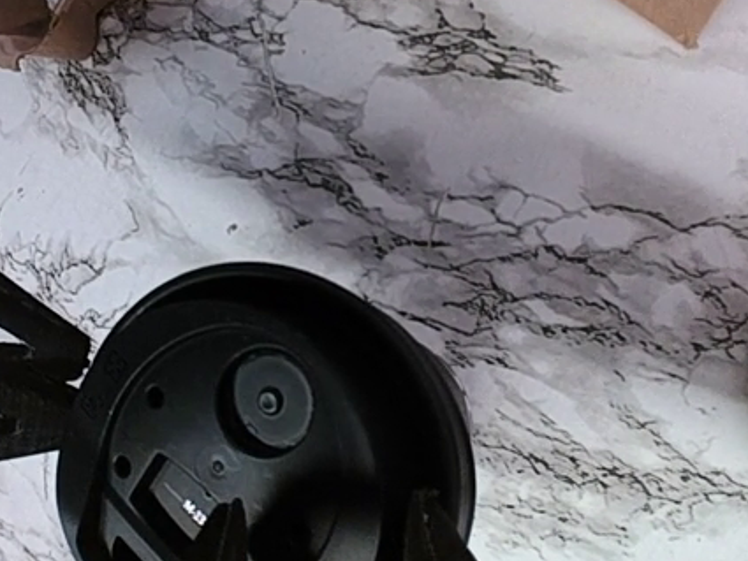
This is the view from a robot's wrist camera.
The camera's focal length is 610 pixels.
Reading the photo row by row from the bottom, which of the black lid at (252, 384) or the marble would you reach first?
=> the black lid
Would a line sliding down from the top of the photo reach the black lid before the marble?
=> no
